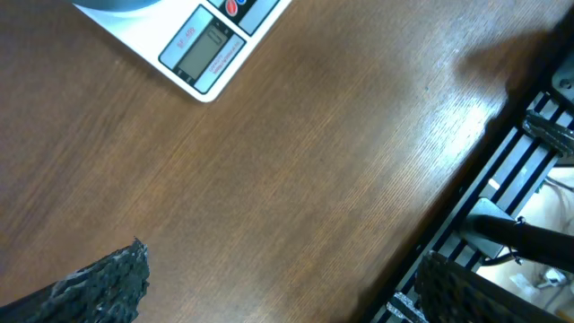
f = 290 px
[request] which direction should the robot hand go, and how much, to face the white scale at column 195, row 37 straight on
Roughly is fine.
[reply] Just 87 millimeters to the left and 57 millimeters up.
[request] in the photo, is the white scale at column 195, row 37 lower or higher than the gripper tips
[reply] The white scale at column 195, row 37 is higher in the photo.
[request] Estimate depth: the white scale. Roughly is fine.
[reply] Its depth is about 277 millimeters.
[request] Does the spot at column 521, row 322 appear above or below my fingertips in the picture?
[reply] In the picture, the spot at column 521, row 322 is below the fingertips.
